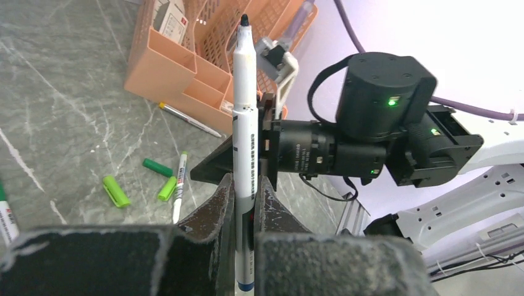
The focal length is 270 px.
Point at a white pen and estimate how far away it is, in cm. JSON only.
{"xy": [245, 55], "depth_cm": 10.3}
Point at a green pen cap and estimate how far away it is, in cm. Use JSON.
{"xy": [117, 195], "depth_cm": 30.6}
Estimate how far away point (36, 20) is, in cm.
39.4
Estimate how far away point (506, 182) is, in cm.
37.8
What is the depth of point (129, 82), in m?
0.42
